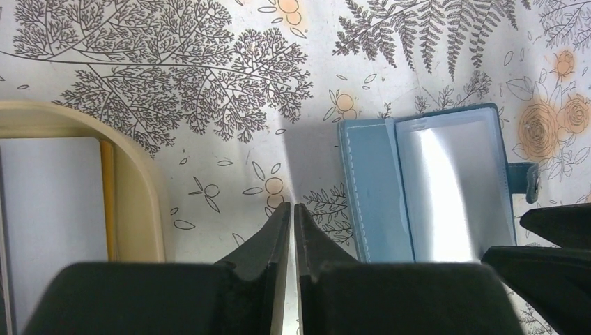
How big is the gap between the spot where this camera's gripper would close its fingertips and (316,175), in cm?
2.5

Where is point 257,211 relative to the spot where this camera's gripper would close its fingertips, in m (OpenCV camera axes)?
(-0.018, 0.002, 0.005)

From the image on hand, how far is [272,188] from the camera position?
0.157 meters

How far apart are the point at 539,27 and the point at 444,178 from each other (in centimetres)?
14.8

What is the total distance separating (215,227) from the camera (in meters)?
0.148

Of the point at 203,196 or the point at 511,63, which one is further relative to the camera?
the point at 511,63

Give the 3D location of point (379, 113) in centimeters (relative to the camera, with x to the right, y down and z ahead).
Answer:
(4.8, -3.3, 17.4)

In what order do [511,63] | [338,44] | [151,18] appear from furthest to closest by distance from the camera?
[511,63] → [338,44] → [151,18]

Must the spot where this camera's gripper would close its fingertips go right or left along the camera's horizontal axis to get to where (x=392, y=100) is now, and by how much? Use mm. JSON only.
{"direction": "right", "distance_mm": 58}

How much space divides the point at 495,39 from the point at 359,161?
0.142 meters

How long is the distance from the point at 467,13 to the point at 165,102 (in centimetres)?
19.2

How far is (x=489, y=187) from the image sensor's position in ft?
0.559

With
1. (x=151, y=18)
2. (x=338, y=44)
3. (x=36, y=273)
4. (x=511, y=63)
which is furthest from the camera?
(x=511, y=63)

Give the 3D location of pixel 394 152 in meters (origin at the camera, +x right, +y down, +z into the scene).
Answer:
(0.051, -0.009, 0.155)

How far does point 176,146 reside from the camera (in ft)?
0.467

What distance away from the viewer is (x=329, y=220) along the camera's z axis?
166 millimetres

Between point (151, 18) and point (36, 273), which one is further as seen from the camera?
point (151, 18)

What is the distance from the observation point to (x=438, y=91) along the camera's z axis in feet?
0.611

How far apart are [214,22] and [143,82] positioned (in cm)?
4.5

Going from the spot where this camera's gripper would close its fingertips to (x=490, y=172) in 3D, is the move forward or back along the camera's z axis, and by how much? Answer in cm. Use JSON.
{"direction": "forward", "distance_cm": 2.2}

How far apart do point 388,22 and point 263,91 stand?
0.087m

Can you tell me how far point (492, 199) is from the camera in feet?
0.560

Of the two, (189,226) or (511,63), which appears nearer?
(189,226)

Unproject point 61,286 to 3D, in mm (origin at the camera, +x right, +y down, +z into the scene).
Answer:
(-25, 13, 32)

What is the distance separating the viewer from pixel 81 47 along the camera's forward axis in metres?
0.130

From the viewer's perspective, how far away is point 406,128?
15.7 cm

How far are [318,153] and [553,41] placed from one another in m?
0.200
